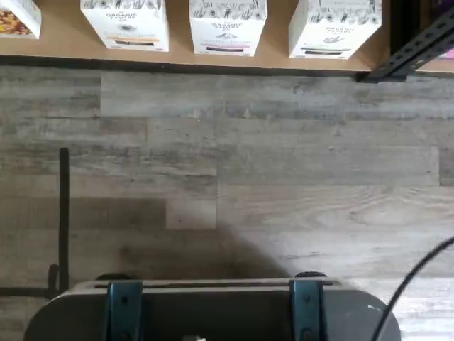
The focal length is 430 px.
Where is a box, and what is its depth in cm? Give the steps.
Position in the image: (225, 28)
Edges: (191, 28), (262, 28)
Size in the image = 262 - 191 = 71 px
Physical size: about 11.8 cm
Distance = focal length * physical size / size in the image = 430 * 11.8 / 71 = 71.5 cm
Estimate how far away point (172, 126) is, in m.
0.914
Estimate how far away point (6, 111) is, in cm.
89.8
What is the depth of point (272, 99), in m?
0.929
